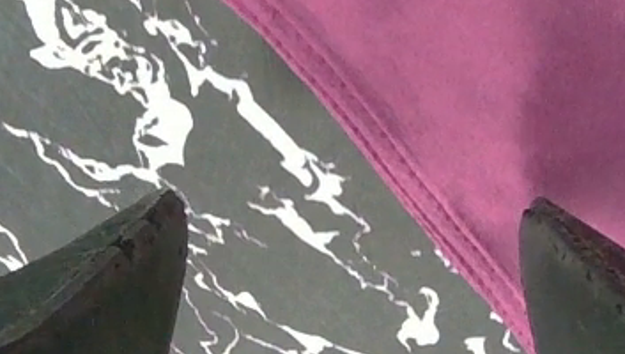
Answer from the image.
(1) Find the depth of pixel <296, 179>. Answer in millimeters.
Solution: 174
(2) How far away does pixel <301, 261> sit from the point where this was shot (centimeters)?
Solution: 19.1
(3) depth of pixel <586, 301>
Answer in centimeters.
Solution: 10.4
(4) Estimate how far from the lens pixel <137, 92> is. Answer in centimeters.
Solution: 17.6
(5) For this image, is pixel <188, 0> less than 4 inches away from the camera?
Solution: No
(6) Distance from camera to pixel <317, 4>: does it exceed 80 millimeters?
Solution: Yes
